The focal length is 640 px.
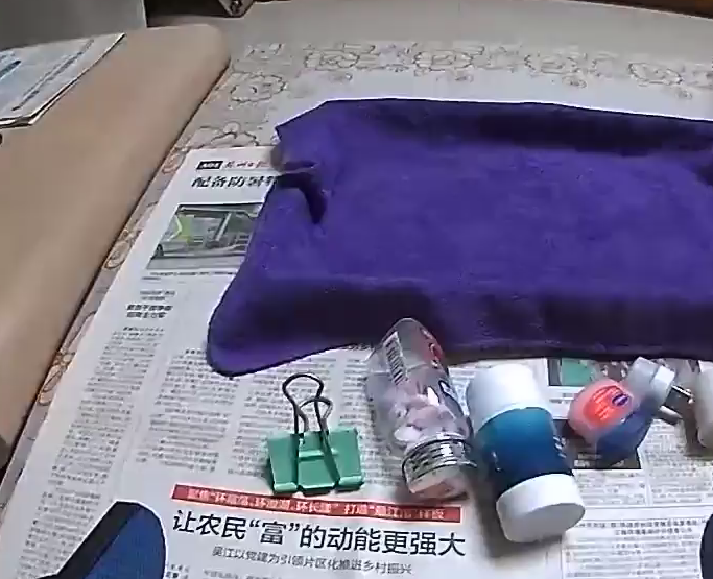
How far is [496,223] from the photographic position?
404mm

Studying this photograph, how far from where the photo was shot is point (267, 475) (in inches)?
11.33

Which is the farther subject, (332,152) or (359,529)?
(332,152)

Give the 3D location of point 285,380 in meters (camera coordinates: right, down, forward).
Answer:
(-0.037, 0.047, 0.329)

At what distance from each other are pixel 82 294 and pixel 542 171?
32.8cm

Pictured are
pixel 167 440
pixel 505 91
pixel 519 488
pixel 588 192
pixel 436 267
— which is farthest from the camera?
pixel 505 91

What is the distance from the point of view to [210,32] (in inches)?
24.49

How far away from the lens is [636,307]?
0.304 m

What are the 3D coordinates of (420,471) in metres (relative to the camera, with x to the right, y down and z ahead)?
(0.026, 0.075, 0.257)

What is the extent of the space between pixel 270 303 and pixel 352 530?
12.6 cm

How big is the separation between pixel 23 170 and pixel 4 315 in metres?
0.154

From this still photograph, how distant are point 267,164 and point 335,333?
0.654 ft

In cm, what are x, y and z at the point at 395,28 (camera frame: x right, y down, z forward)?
(10.0, -78.5, 181.7)

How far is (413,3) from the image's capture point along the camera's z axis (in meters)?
1.984

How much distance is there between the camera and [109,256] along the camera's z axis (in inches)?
16.56

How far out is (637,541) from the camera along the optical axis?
244mm

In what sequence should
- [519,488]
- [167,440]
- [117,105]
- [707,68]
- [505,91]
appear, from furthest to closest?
1. [707,68]
2. [505,91]
3. [117,105]
4. [167,440]
5. [519,488]

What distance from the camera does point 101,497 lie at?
0.283 m

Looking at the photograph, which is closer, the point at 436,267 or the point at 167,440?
the point at 167,440

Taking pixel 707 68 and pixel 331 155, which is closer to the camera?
pixel 331 155

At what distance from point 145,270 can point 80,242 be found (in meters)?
0.048

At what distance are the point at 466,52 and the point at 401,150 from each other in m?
0.230

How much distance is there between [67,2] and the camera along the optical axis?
129.8 centimetres
